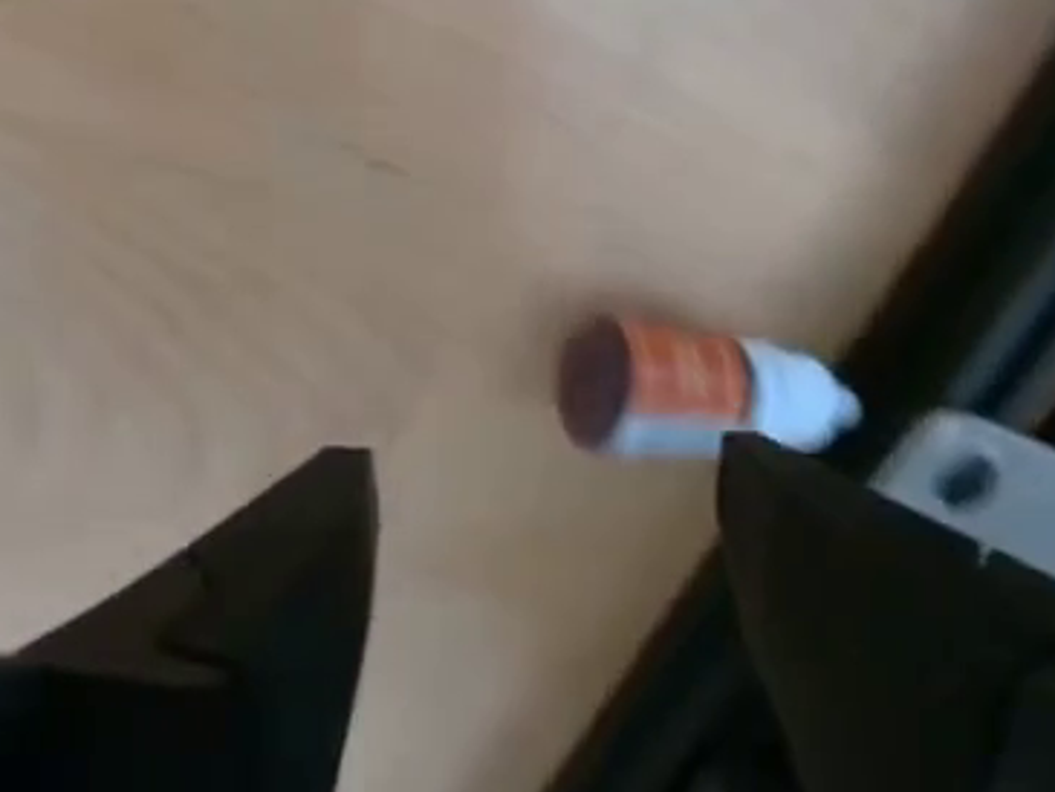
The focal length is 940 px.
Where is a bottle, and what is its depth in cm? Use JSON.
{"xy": [666, 385], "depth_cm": 11.9}
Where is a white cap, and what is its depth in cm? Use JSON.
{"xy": [807, 406], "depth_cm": 12.8}
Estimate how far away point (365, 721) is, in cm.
14.7
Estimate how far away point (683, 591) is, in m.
0.151
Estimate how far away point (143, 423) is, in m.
0.118
